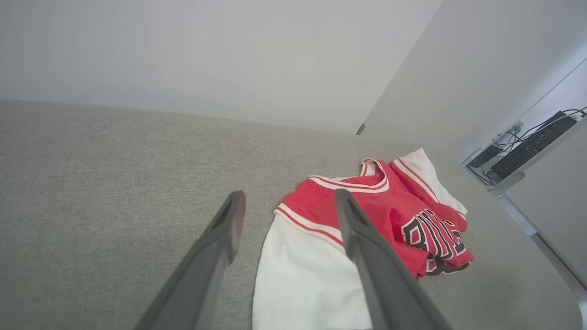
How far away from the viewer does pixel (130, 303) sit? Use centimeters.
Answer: Depth: 16.3 cm.
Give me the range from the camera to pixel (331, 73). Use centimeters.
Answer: Estimated at 59.3 cm.
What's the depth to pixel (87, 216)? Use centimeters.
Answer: I'd estimate 19.5 cm.
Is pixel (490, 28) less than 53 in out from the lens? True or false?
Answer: True
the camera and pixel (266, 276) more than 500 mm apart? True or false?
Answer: False
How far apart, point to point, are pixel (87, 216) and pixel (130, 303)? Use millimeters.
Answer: Close to 91 mm.
